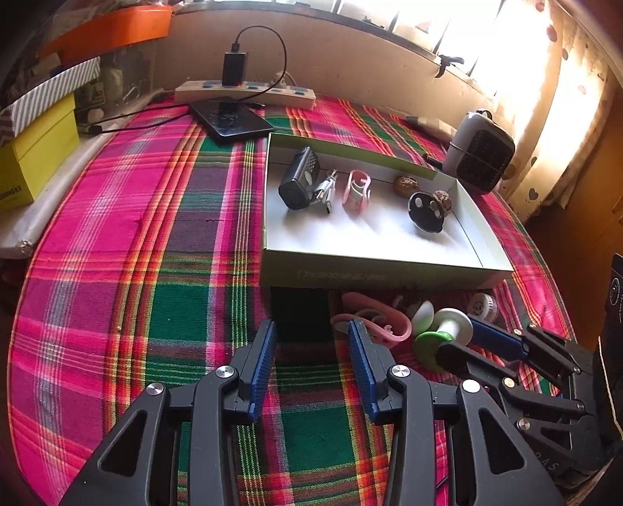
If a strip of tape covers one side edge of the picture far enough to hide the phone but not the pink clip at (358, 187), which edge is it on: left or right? left
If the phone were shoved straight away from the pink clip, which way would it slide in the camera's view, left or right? left
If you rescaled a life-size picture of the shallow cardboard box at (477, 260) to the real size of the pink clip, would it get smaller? yes
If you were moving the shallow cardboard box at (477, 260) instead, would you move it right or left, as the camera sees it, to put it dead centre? left
